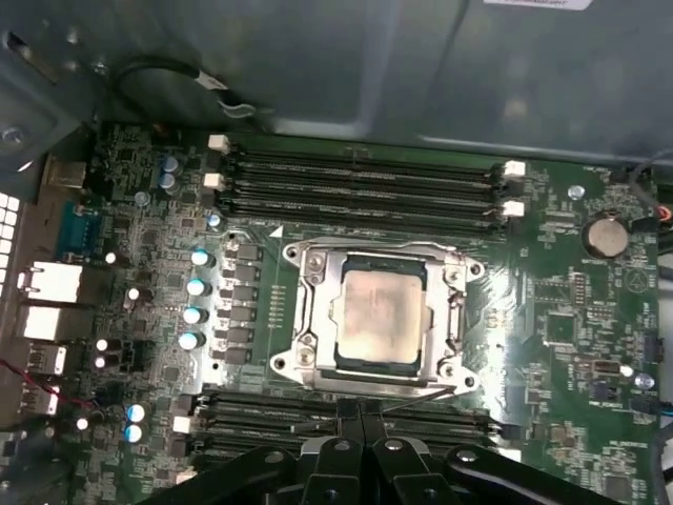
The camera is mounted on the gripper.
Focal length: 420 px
**Say how far the spot at pixel column 508, row 288 is from the spot at pixel column 556, row 152. I need it in millimeters.**
76

**From the spot at pixel column 375, row 58, how far is the spot at pixel column 598, row 79 in millimeters?**
83

**how far away is the spot at pixel column 446, row 200 from the camera in this shot
I need it in millimeters.**
217

**Now find how far the spot at pixel column 446, row 200 is from the spot at pixel column 25, row 180. I need it in millimeters.**
198

**Of the spot at pixel column 25, row 180 and the spot at pixel column 598, row 79, which lies nearer to the camera?**
spot at pixel column 598, row 79

